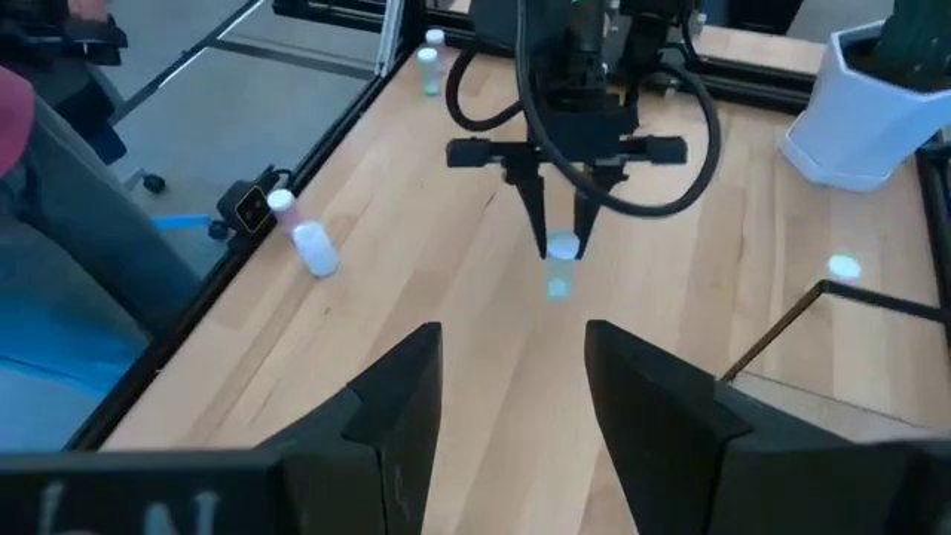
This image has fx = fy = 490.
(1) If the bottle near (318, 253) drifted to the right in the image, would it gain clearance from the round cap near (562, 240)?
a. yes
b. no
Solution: b
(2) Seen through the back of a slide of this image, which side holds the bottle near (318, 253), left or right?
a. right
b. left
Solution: a
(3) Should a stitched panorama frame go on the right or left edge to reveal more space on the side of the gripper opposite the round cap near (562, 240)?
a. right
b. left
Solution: b
